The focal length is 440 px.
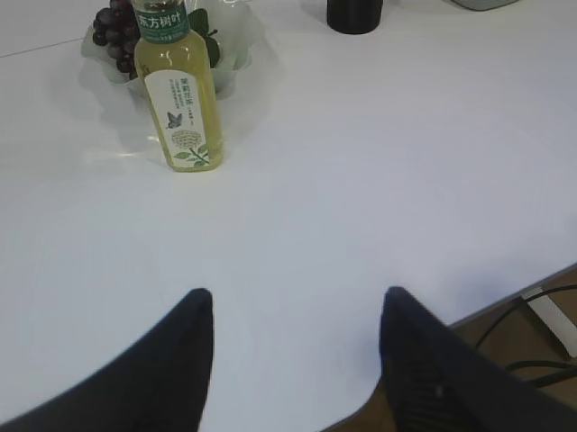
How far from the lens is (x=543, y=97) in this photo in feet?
1.839

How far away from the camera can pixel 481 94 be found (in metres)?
0.564

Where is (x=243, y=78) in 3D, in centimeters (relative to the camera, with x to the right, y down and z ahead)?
(-5.9, -16.2, 58.4)

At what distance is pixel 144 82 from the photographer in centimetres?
38.7

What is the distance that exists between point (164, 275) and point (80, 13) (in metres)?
0.501

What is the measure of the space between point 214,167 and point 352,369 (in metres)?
0.249

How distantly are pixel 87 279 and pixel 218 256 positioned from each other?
11.5 centimetres

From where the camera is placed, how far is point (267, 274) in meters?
0.400

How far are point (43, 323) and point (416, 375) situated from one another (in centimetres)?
36.5

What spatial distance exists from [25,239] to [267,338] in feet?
0.819

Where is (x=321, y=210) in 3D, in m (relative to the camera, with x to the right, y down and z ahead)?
(0.033, 0.009, 0.446)

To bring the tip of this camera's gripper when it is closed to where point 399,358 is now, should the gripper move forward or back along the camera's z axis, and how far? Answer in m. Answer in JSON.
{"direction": "back", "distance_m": 0.018}

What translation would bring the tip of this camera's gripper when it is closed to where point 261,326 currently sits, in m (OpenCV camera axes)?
(-0.025, 0.072, 0.249)

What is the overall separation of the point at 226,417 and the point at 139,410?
291 millimetres

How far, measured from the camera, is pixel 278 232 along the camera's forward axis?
0.429 metres

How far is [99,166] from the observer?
1.583ft

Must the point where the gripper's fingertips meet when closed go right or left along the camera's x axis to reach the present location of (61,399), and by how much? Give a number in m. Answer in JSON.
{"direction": "left", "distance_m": 0.037}

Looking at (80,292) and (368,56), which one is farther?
(368,56)

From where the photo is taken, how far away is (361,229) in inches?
16.99

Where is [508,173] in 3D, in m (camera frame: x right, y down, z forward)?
(0.236, -0.030, 0.479)

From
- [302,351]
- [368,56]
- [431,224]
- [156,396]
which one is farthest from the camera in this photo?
[368,56]

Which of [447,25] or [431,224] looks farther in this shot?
[447,25]

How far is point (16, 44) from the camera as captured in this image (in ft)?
2.077

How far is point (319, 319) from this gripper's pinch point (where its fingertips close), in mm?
263

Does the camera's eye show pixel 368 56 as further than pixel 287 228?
Yes

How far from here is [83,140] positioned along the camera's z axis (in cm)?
50.8

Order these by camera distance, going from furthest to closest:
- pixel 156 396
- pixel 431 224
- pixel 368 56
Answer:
pixel 368 56 > pixel 431 224 > pixel 156 396
